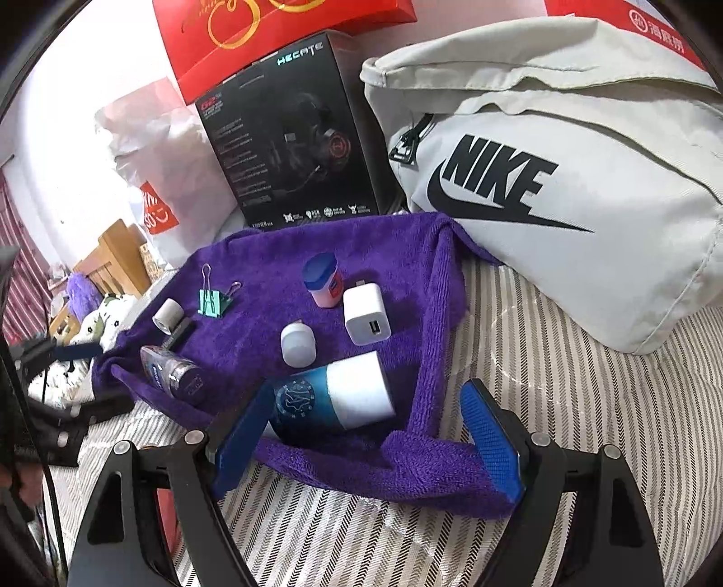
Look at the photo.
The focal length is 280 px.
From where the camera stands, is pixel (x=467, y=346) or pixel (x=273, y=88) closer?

pixel (x=467, y=346)

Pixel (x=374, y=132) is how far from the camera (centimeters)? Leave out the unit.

26.4

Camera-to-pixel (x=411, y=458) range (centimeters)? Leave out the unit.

9.0

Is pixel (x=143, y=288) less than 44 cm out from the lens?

no

